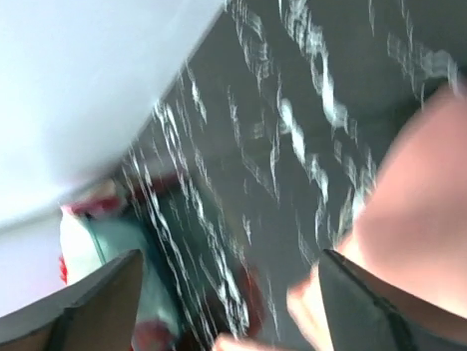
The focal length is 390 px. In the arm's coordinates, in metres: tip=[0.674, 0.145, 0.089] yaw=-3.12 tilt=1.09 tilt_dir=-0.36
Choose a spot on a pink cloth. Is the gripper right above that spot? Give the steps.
Pink cloth: pixel (451, 228)
Where the gripper would land: (360, 209)
Offset right in the picture ≈ 0.043 m
Offset up in the picture ≈ 0.016 m (measured parallel to the ground, though from here the point appears below the landing spot)
Picture right, in the arm's axes = (cos(yaw), sin(yaw)) = (cos(-3.12), sin(-3.12)) = (-1.000, -0.022)
Picture up, in the arm's axes = (-sin(yaw), cos(yaw)) = (0.022, -1.000)
Move = offset right × picture right + offset up × picture up = 0.043 × (-1.000, -0.022) + 0.016 × (0.022, -1.000) = (-0.043, -0.017) m
Goal = tip + move = (0.674, 0.145) + (-0.043, -0.017) = (0.631, 0.128) m
Length of the move = √((-0.043)² + (-0.017)²) = 0.046 m
Lined up (within 0.02 m)? 0.046 ≥ 0.02, so no
